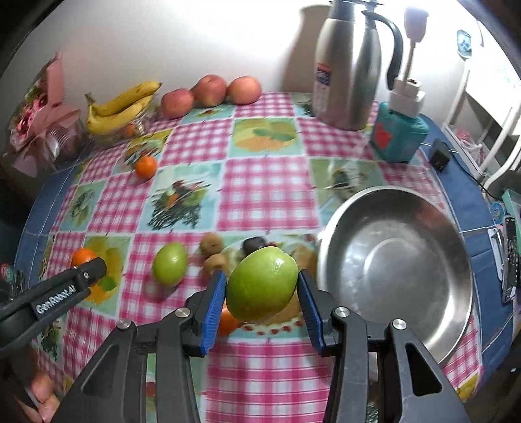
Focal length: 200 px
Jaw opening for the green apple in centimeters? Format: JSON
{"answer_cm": 4.8}

